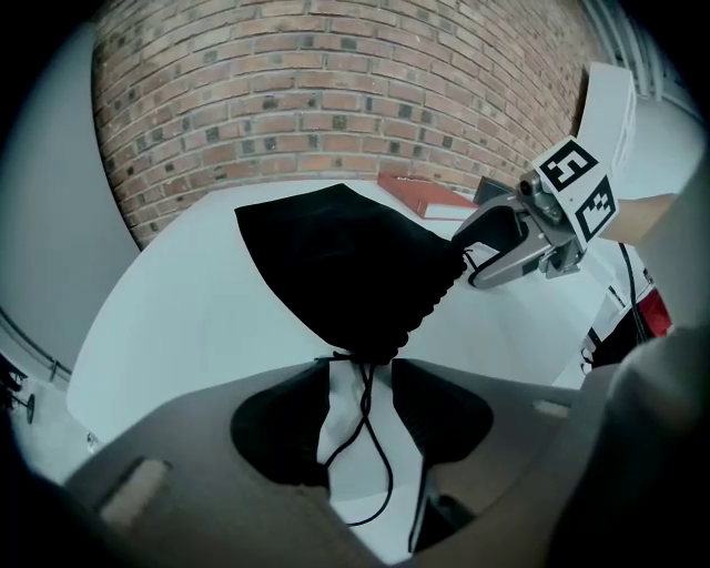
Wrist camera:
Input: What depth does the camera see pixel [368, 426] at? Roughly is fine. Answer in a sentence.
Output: Pixel [368, 426] has a depth from the camera of 0.08 metres.
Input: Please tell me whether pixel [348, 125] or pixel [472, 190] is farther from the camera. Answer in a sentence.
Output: From the camera's viewpoint, the farther of pixel [348, 125] and pixel [472, 190] is pixel [472, 190].
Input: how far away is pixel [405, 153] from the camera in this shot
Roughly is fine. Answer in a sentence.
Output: As far as I can tell, pixel [405, 153] is 0.46 metres from the camera.
